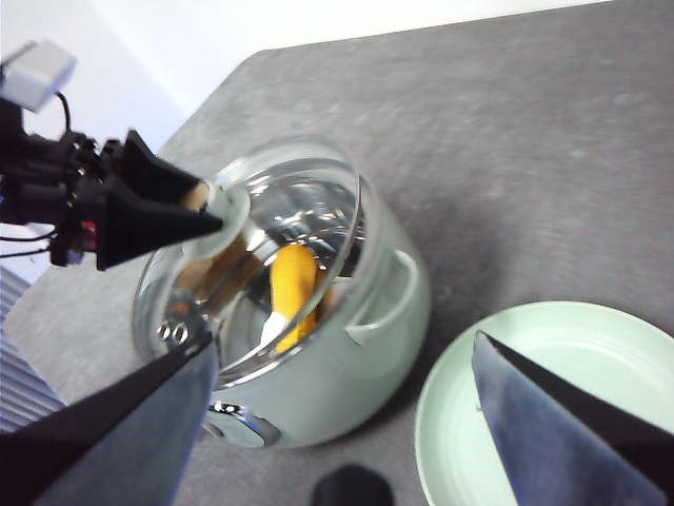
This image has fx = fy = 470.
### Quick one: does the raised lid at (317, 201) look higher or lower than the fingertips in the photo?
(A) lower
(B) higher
B

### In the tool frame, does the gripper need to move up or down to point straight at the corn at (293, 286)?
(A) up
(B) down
B

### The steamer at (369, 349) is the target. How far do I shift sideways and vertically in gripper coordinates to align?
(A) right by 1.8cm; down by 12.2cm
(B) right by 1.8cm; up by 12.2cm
A

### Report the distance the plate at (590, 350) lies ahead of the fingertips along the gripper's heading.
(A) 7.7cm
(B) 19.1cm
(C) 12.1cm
B

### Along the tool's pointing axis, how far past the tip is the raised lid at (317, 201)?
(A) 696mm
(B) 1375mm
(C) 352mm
C

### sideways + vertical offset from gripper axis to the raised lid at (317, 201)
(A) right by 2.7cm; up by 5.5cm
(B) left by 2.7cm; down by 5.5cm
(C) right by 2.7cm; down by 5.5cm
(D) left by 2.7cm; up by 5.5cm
B

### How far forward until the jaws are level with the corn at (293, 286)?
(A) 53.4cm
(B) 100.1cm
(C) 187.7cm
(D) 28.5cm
D

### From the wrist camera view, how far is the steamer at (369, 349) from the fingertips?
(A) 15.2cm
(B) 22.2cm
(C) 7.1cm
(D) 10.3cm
B

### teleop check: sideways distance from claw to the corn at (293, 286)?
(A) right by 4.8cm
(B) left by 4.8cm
B

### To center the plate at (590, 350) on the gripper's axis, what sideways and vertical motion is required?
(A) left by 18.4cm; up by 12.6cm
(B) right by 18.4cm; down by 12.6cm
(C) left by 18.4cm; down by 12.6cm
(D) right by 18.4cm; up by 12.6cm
B

